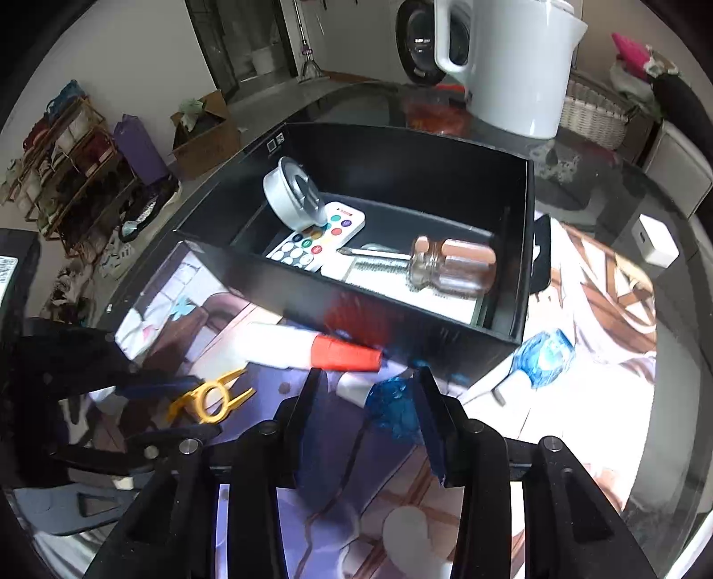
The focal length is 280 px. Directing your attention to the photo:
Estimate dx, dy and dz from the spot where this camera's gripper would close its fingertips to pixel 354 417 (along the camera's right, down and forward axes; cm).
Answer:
(-0.9, 2.2, 1.0)

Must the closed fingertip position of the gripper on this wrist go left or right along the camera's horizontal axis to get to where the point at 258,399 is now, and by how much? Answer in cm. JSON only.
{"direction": "left", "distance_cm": 6.8}

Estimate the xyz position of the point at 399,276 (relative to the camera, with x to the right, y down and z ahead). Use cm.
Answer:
(1.6, -1.8, 14.8)

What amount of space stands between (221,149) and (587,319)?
154.2cm

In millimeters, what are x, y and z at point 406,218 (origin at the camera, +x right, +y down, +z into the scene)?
(28, -68, 195)

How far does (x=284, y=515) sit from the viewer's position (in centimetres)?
11.5

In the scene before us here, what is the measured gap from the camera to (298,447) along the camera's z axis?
0.242 ft

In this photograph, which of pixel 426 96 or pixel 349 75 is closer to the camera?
pixel 426 96

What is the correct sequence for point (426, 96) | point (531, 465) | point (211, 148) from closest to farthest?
point (531, 465) → point (426, 96) → point (211, 148)

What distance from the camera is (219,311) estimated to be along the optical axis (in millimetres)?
180

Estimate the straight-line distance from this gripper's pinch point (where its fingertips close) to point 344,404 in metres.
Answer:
0.026

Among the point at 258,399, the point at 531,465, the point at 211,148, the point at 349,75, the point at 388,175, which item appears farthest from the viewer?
the point at 349,75

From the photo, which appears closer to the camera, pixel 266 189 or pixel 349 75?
pixel 266 189

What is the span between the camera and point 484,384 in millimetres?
140

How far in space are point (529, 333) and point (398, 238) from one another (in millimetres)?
109

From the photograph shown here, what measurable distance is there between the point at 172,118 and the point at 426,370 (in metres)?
1.760

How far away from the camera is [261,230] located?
7.33 inches

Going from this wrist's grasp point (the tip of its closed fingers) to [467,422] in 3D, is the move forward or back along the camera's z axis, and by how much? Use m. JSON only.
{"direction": "back", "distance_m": 0.045}

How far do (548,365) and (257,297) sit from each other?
17.3 cm

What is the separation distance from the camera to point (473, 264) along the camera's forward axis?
12.2 centimetres

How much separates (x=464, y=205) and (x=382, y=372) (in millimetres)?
121

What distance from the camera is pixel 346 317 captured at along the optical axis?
0.384ft

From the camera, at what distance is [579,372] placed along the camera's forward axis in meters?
0.133

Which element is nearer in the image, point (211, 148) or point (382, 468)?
point (382, 468)

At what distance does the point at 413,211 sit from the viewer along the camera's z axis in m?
0.195

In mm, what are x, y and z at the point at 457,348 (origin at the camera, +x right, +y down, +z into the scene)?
(32, 15, 96)

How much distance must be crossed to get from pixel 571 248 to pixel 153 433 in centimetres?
31.2
